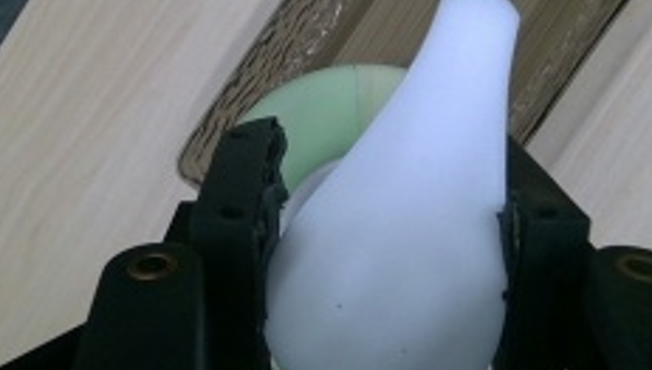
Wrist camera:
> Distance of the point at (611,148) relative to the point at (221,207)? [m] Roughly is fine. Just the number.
0.37
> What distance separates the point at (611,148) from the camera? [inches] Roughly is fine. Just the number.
15
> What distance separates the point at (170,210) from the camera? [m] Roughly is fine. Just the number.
0.43
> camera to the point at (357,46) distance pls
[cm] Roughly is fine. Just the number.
41
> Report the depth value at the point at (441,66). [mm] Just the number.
98
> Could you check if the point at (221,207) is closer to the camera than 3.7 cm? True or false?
false
